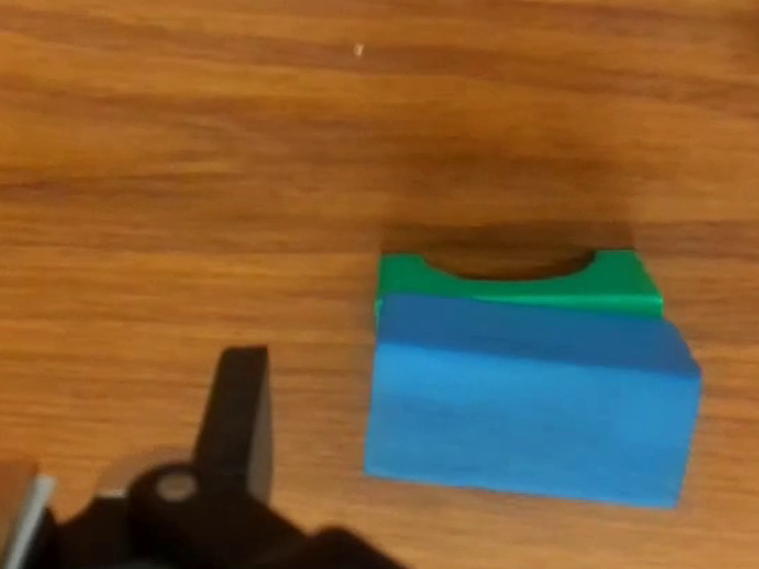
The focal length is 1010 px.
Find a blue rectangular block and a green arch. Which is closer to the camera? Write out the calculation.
Blue rectangular block: pixel (533, 402), depth ≈ 18.8 cm
Green arch: pixel (621, 280), depth ≈ 22.1 cm
Comparison: 18.8 < 22.1
Closer: blue rectangular block
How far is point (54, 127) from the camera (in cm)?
23.8
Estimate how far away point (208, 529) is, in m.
0.105
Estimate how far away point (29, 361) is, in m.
0.260
